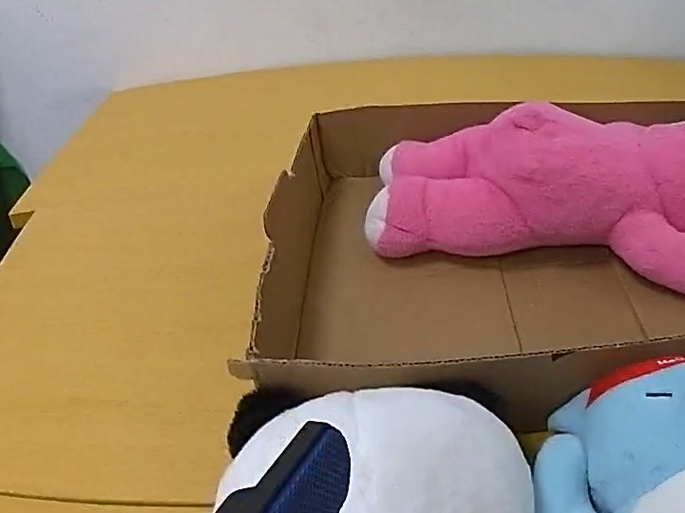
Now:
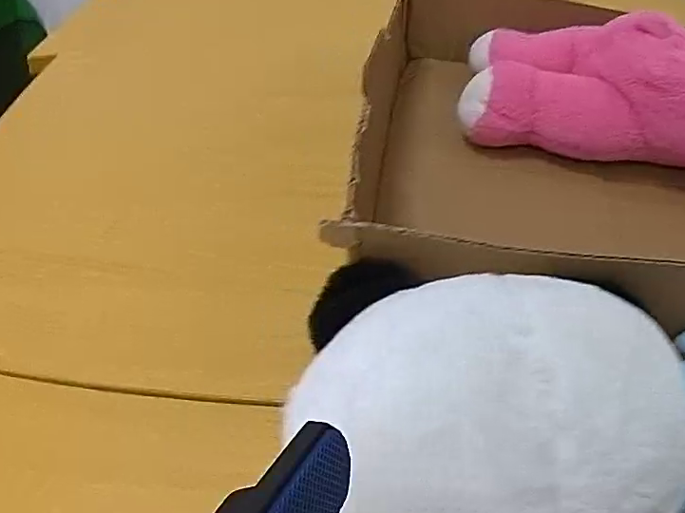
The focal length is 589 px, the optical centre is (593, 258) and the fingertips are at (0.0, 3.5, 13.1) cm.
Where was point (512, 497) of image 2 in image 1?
out of view
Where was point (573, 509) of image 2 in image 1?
out of view
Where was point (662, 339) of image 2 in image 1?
[491, 430]
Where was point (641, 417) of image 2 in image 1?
[447, 503]
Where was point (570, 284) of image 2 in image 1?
[412, 392]
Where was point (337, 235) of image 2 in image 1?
[240, 369]
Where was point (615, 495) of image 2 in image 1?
out of view
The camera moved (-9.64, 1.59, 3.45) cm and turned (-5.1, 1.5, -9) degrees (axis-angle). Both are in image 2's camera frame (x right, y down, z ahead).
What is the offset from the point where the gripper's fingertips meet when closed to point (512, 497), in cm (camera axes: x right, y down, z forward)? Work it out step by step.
In image 1: out of view, so can't triangulate
Estimated depth ≈ 16.4 cm
Right of the camera ≈ -2.4 cm
Down from the camera ≈ 7.1 cm
From the fingertips = (right, down, depth) - fingertips = (-2.4, 7.1, 16.4) - (0.0, 3.5, 13.1) = (-2.4, 3.6, 3.3) cm
Between the fingers? no
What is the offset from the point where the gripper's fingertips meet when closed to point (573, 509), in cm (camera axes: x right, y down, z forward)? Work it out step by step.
In image 1: out of view, so can't triangulate
Estimated depth ≈ 17.2 cm
Right of the camera ≈ -0.6 cm
Down from the camera ≈ 7.9 cm
From the fingertips = (right, down, depth) - fingertips = (-0.6, 7.9, 17.2) - (0.0, 3.5, 13.1) = (-0.6, 4.4, 4.1) cm
Between the fingers? no
